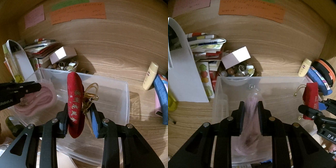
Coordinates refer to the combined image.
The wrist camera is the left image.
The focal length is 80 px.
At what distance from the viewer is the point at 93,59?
0.28 m

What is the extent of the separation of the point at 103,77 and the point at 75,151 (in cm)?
16.9

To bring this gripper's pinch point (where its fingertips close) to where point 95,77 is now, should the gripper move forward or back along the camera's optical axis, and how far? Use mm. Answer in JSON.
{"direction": "forward", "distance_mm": 50}

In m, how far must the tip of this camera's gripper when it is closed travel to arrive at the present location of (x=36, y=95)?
0.10

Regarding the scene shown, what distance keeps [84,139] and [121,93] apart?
136 millimetres

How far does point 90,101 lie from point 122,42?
220 mm

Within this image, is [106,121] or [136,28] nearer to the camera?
[106,121]

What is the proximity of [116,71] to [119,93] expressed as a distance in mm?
127

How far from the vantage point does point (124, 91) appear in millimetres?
157

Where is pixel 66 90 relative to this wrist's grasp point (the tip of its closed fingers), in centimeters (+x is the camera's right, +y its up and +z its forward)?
(-5.0, 1.9, 12.2)

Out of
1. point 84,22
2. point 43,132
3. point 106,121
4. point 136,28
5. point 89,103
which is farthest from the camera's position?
point 84,22

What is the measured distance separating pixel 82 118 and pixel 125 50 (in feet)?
0.80

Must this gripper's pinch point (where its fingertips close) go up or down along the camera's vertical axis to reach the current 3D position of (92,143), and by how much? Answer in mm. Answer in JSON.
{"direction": "down", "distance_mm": 80}

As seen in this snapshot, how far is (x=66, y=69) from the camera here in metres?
0.25

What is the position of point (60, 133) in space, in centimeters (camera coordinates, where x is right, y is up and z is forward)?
(-2.1, -4.7, 6.3)

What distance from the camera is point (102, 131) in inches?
2.62

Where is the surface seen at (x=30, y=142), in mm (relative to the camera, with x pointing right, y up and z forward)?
(-43, -48, 40)

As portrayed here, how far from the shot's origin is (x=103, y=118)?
0.274 ft

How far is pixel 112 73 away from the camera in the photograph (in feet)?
0.96

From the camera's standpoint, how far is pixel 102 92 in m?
0.20

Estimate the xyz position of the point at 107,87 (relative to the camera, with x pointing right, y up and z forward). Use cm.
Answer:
(5.5, -0.8, 18.6)

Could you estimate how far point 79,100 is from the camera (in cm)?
8.7

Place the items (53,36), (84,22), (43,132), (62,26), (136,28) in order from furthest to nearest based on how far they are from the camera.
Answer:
(53,36), (62,26), (84,22), (136,28), (43,132)

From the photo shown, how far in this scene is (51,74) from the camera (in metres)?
0.23

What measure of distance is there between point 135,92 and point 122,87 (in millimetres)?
106

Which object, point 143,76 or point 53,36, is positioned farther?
point 53,36

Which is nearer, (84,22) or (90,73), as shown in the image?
(84,22)
